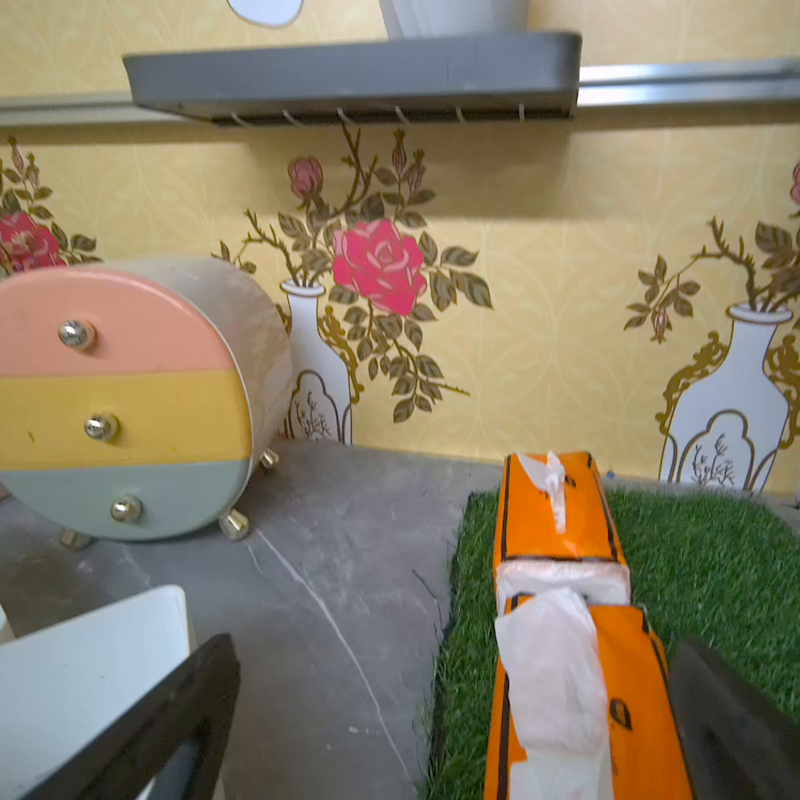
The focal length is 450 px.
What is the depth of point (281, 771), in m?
0.268
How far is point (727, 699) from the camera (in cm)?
7.6
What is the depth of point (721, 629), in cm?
33.9
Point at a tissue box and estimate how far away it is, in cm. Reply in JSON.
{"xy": [541, 559], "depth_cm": 31.7}
